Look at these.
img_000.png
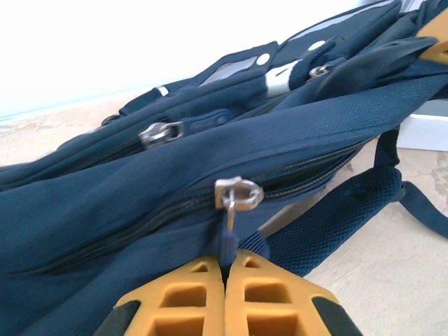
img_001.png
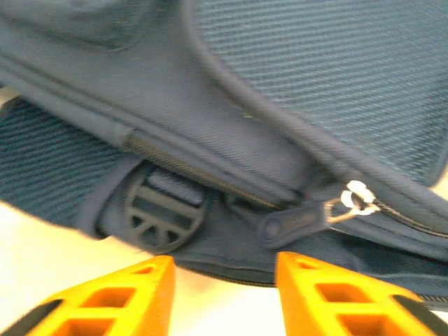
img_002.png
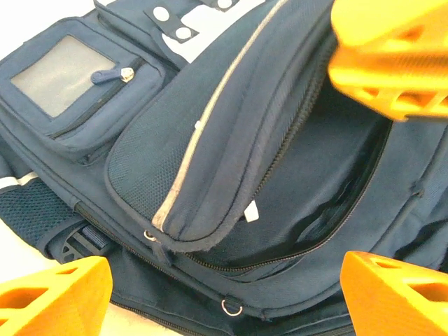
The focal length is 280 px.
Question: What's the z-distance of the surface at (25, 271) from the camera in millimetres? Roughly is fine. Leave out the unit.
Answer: 227

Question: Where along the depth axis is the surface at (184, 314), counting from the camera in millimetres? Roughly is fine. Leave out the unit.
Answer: 191

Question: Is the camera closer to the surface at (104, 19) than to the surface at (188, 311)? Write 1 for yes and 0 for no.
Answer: 0

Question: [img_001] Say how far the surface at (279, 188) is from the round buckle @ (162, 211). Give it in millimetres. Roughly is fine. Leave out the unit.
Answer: 48

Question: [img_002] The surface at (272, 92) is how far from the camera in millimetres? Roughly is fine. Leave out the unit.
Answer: 93

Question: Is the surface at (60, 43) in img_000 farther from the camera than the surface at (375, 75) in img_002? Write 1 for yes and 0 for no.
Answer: 1

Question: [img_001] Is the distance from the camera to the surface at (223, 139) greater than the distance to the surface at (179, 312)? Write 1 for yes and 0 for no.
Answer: 0

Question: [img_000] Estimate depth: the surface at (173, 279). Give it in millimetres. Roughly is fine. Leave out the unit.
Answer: 73

